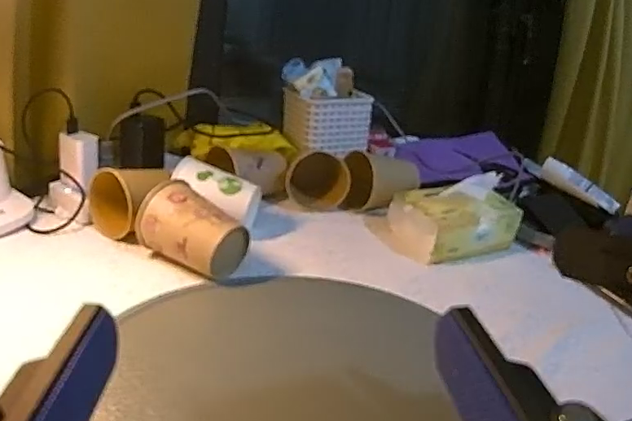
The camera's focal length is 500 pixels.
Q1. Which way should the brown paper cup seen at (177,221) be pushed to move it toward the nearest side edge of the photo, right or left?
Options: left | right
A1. left

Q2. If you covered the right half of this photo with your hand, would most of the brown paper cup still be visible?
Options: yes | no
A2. yes

